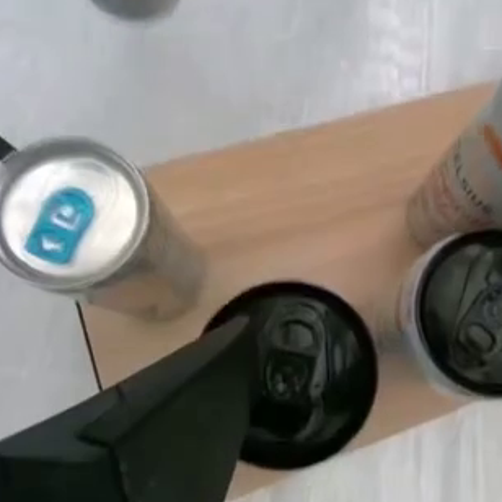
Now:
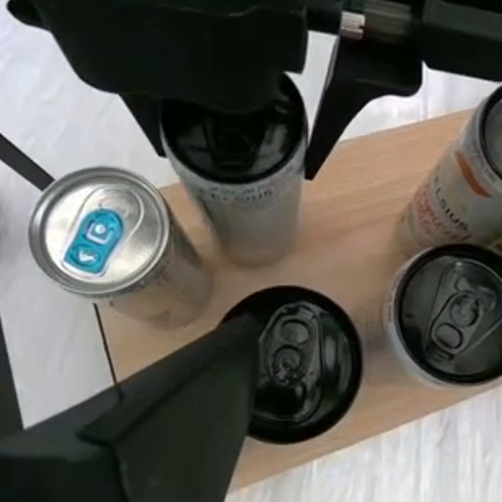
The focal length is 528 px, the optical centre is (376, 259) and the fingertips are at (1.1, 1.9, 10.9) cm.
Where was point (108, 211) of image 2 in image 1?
[76, 190]
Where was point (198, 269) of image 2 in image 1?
[186, 258]
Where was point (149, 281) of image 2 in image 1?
[128, 272]
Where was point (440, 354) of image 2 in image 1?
[469, 359]
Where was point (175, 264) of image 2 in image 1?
[158, 253]
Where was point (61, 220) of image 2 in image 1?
[20, 202]
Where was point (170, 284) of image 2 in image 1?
[154, 275]
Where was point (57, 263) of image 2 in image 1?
[17, 252]
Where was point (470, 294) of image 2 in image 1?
out of view
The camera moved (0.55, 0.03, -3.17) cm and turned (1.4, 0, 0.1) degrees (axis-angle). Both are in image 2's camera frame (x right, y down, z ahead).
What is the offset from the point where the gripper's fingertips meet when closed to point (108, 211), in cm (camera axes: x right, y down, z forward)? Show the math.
In image 1: (76, 190)
Lens distortion: small
Corrected for the turn = (76, 190) rotated by (-1.4, 0, -0.1) degrees = (77, 204)
Disparity in x = 77 - 108 = -31 px
Pixels from centre = 77 - 376 = -299 px
Depth = (focal length * move right - pixels from centre * move ahead) / disparity = (528 * 0.55 - (-299) * (-3.17)) / (-31) = (290.4 - 947.83) / (-31) = -657.43 / (-31) = 21.2 cm
Right of the camera = (x - centre x) * depth / focal length = (108 - 376) * 21.2 / 528 = -10.8 cm
Down from the camera = (y - centre y) * depth / focal length = (211 - 259) * 21.2 / 528 = -1.9 cm
From the fingertips = (right, down, depth) - fingertips = (-10.8, -1.9, 21.2) - (1.1, 1.9, 10.9) = (-11.9, -3.8, 10.3) cm
Between the fingers? no
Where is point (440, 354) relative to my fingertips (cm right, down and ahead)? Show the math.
In image 1: (469, 359)
Lens distortion: small
Corrected for the turn = (469, 359) rotated by (-1.4, 0, -0.1) degrees = (470, 372)
Disparity in x = 470 - 440 = 30 px
Pixels from centre = 470 - 376 = 94 px
Depth = (focal length * move right - pixels from centre * move ahead) / disparity = (528 * 0.55 - 94 * (-3.17)) / 30 = (290.4 - (-297.98)) / 30 = 588.38 / 30 = 19.6 cm
Right of the camera = (x - centre x) * depth / focal length = (440 - 376) * 19.6 / 528 = 2.4 cm
Down from the camera = (y - centre y) * depth / focal length = (354 - 259) * 19.6 / 528 = 3.5 cm
From the fingertips = (right, down, depth) - fingertips = (2.4, 3.5, 19.6) - (1.1, 1.9, 10.9) = (1.3, 1.6, 8.7) cm
Between the fingers? no
